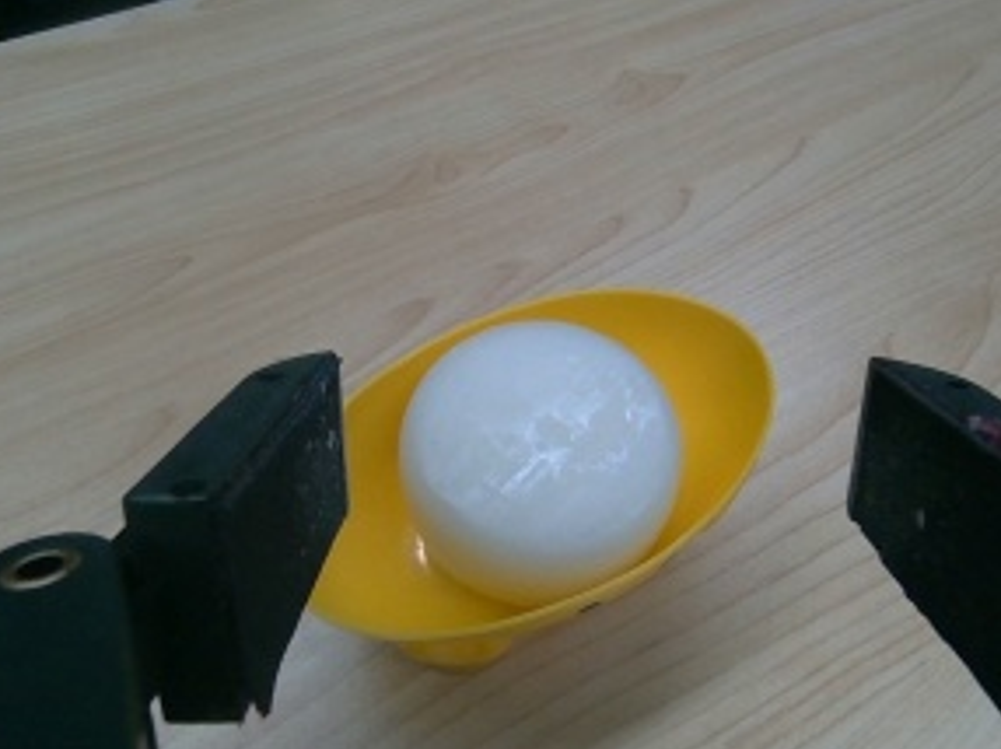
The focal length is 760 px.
> How wide does the white translucent ball at (537, 428) measure?
6.2 centimeters
> Between the yellow dish at (386, 596) and the white translucent ball at (537, 428), how far is it?
5.2 centimeters
> Guess how far the yellow dish at (386, 596) is from the lens.
17.4 centimeters
> What's the depth to the white translucent ball at (537, 428)?
16.8 centimeters
